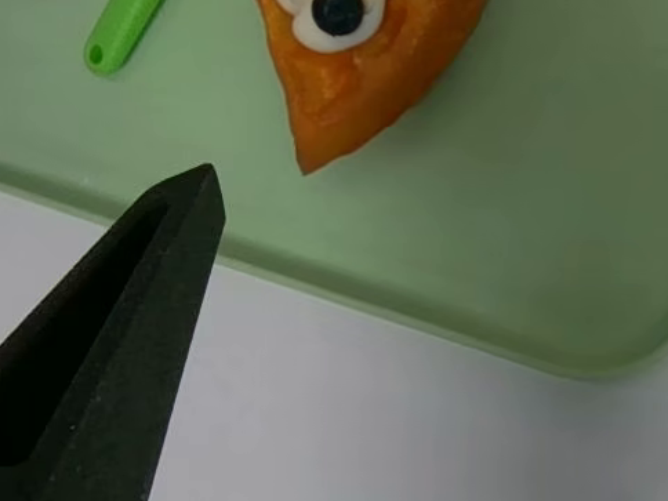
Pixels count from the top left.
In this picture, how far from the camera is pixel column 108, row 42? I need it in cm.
Depth: 30.6 centimetres.
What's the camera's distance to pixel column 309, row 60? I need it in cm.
It's about 24.6 centimetres away.
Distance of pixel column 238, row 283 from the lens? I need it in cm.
29.9 centimetres from the camera.
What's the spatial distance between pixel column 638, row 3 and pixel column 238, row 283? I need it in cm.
It's about 15.2 centimetres.
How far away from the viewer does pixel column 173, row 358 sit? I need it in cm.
Approximately 10.6 centimetres.
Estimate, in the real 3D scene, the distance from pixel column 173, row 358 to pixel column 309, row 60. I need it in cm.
About 15.4 centimetres.
